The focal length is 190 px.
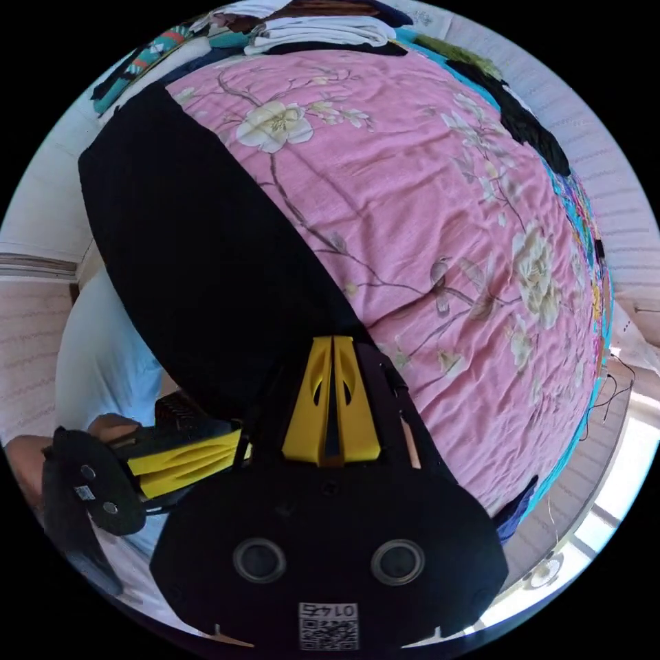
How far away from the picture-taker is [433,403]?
18.0cm

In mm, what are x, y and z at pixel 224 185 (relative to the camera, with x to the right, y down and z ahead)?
(-103, -143, 133)

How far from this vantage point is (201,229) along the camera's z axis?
0.137m

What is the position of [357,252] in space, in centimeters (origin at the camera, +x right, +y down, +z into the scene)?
(2.1, -7.1, 15.4)

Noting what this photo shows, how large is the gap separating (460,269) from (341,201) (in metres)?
0.141

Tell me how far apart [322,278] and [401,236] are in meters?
0.084

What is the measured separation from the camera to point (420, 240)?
16.1 centimetres

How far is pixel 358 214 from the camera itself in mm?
151

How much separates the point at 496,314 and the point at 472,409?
0.117 m

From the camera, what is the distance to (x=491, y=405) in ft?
0.609

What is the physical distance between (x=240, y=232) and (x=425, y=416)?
25.3 cm

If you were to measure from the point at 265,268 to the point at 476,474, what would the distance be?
0.396 metres

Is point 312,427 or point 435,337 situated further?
point 435,337

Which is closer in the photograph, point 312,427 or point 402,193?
point 312,427

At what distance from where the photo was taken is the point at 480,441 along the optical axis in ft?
0.620

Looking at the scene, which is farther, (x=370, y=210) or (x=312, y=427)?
(x=370, y=210)

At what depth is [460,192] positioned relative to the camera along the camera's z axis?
16.7cm

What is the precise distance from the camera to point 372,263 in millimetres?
156

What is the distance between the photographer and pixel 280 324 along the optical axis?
15.8 cm

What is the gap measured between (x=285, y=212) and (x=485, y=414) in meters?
0.316

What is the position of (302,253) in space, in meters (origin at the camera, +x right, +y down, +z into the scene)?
(-0.024, -0.069, 0.152)
